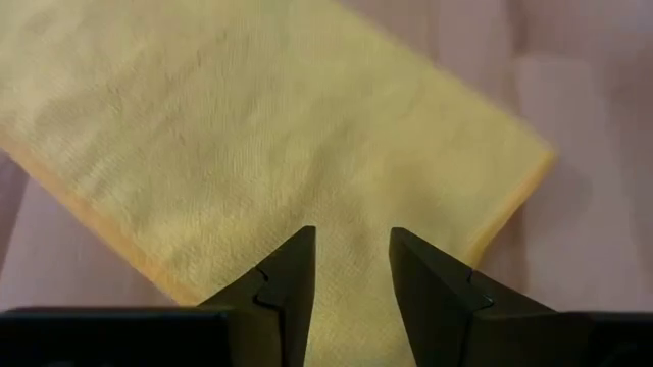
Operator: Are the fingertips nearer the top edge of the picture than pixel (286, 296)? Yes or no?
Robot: Yes.
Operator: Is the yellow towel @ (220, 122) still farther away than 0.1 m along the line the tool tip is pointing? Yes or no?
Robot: No.
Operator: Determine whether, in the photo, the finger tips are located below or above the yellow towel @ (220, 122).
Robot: Below.
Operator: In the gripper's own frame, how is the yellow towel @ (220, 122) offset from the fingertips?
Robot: Left 5.9 cm, then up 3.2 cm, then forward 5.2 cm.
